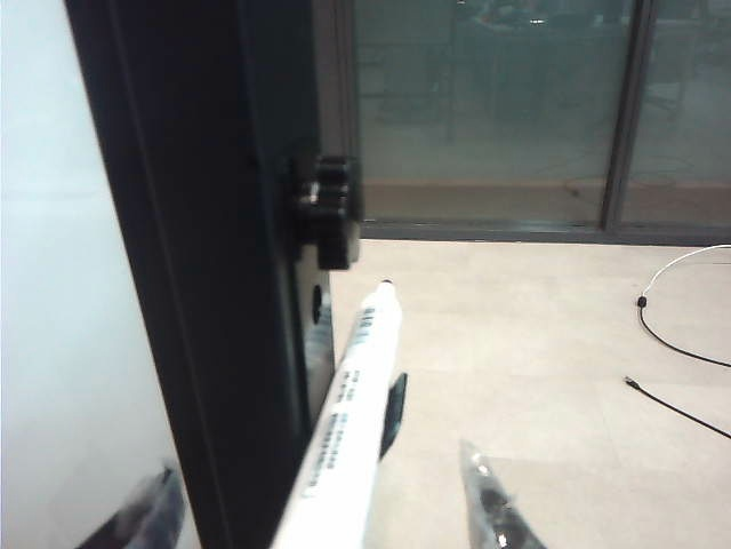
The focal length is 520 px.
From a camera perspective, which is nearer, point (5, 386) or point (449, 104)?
point (5, 386)

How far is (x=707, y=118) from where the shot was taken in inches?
66.76

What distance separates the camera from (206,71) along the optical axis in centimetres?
7.6

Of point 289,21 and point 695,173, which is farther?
point 695,173

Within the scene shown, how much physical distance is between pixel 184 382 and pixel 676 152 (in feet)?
6.537

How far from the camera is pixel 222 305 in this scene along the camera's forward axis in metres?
0.095

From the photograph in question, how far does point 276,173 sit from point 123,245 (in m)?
0.036

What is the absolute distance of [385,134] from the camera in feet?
5.448

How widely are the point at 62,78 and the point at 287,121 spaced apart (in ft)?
0.135

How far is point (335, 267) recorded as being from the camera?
10.1cm

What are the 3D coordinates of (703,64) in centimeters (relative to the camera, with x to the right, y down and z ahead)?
(102.8, -64.6, 161.4)

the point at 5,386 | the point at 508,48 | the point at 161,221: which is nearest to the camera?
the point at 161,221

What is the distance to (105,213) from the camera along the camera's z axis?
0.104 metres

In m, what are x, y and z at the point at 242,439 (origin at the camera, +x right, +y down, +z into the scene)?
(-0.027, 0.035, 0.110)

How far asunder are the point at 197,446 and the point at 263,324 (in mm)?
42

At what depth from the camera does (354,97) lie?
1613 mm

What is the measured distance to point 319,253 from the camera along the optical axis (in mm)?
99

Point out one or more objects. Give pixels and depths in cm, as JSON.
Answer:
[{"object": "pen", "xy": [348, 429], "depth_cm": 10.9}]
